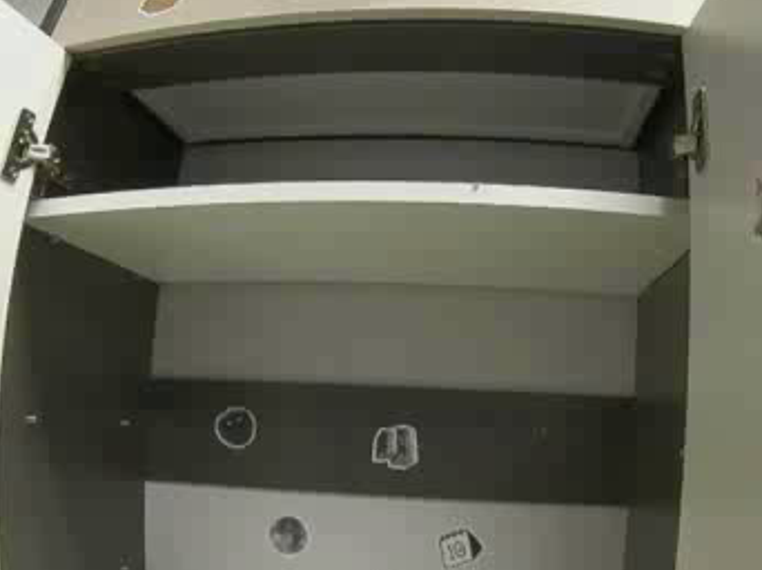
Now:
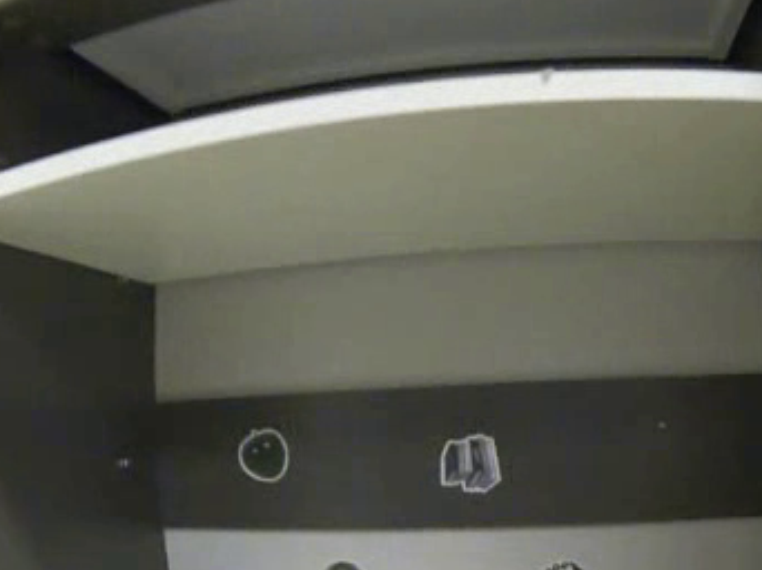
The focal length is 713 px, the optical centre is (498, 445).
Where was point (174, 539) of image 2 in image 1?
[153, 489]
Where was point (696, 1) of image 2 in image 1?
[610, 109]
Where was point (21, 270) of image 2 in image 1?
[72, 263]
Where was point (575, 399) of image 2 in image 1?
[481, 404]
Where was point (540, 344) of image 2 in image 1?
[458, 359]
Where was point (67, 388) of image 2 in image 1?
[93, 360]
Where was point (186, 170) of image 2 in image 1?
[214, 214]
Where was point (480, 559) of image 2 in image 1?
[396, 522]
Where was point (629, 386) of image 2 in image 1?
[523, 397]
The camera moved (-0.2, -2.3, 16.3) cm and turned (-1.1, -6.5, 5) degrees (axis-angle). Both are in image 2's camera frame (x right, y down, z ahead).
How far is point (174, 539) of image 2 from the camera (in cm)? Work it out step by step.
Match in image 1: (153, 489)
Lens distortion: too large to triangulate
Depth ≈ 57.6 cm
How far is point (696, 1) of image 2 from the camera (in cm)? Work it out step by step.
Match in image 1: (610, 109)
Lens distortion: too large to triangulate
Depth ≈ 37.4 cm
